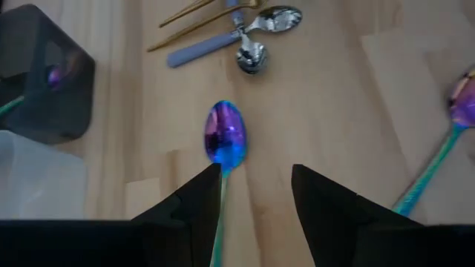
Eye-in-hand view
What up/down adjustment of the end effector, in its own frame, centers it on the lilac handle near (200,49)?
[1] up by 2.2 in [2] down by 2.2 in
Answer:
1
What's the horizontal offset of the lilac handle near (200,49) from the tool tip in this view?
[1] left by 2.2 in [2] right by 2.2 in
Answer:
1
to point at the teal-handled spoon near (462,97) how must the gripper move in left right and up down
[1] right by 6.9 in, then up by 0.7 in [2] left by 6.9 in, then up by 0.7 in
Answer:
1
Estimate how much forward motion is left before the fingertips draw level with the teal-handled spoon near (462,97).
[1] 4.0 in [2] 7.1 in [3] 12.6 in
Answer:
1
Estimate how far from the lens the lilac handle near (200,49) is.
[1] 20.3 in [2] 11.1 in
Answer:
2
